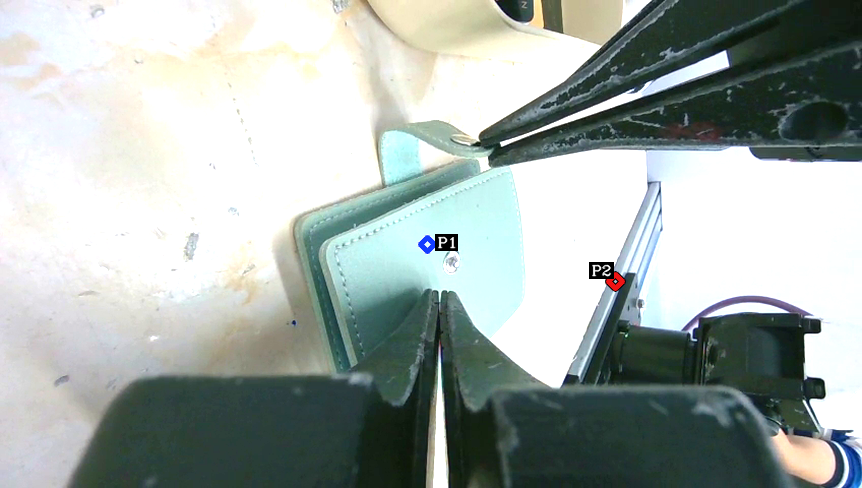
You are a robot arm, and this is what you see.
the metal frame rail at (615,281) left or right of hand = right
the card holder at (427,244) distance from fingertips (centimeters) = 2
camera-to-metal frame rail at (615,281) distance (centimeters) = 43
